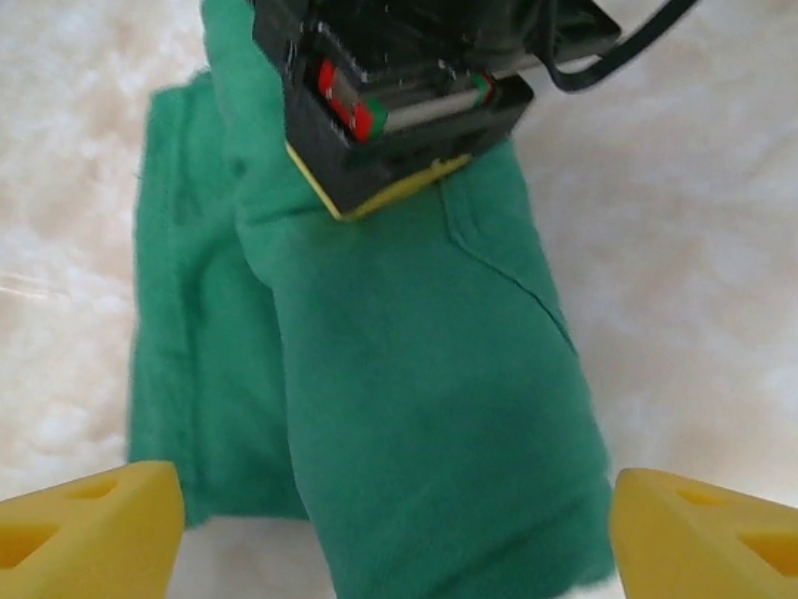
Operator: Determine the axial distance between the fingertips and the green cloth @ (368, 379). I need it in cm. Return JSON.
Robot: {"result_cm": 7.6}
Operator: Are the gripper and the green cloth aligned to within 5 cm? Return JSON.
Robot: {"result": true}
